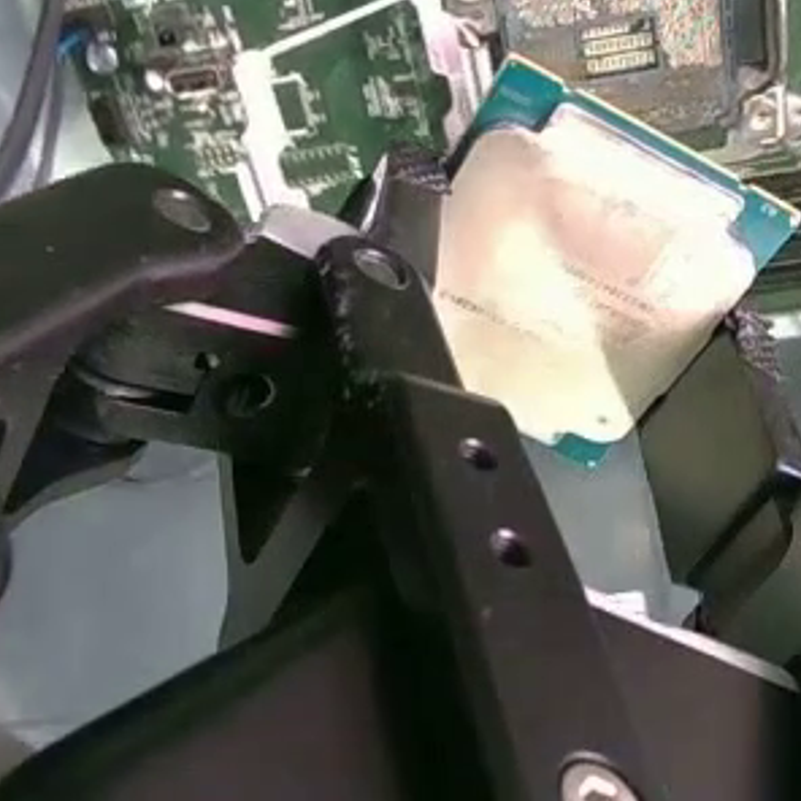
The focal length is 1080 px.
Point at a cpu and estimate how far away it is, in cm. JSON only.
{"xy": [604, 277], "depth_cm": 14.3}
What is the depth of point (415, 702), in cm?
7.1
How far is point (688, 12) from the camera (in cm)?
26.8
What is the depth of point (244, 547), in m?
0.103
